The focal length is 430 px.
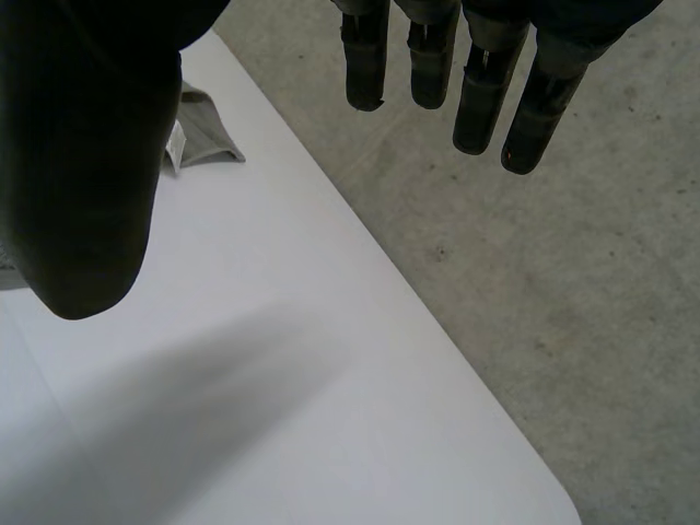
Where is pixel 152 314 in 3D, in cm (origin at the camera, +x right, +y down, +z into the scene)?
(-15.8, 4.5, 35.0)

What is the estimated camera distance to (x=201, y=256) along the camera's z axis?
429 millimetres

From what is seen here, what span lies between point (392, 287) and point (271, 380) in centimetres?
31.6

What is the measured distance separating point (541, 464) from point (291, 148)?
639 millimetres

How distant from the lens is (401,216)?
0.71m

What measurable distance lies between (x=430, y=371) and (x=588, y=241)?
281 mm

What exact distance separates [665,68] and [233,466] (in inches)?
25.18

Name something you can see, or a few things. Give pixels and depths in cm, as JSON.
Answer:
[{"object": "grey carpeted floor", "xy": [547, 241], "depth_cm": 61.1}]

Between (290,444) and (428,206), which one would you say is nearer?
(290,444)

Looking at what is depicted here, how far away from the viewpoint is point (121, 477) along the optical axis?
0.26 m

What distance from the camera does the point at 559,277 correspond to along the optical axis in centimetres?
61.1

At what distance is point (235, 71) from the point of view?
76.9cm

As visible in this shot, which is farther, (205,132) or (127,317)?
(205,132)

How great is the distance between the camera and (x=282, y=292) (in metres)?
0.48

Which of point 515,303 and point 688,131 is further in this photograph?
point 515,303

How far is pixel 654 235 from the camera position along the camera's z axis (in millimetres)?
548

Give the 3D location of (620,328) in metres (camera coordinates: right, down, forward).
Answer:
(0.375, 0.095, 0.583)

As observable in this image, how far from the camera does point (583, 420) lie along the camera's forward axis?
0.62 meters
